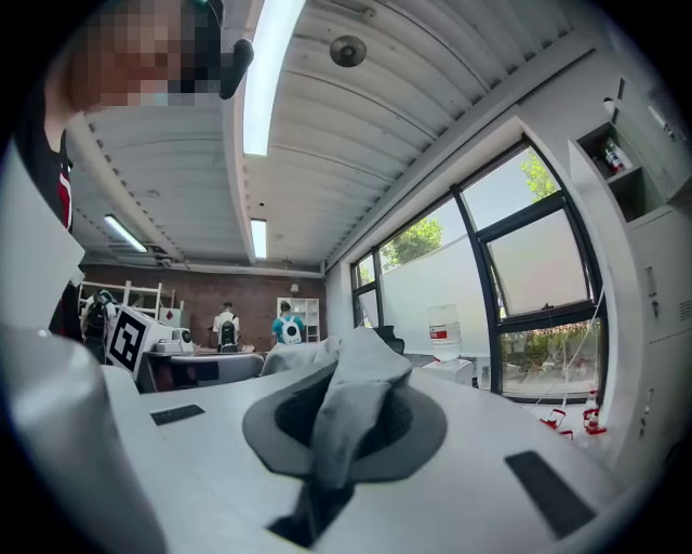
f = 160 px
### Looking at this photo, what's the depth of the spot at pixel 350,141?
Approx. 57.6 inches

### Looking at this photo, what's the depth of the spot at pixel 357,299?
Approx. 155.5 inches

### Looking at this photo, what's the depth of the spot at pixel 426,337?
Approx. 82.9 inches

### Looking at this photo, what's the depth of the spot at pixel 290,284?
Approx. 178.1 inches

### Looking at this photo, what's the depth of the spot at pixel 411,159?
Approx. 66.6 inches

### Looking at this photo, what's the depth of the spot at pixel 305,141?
Approx. 55.7 inches

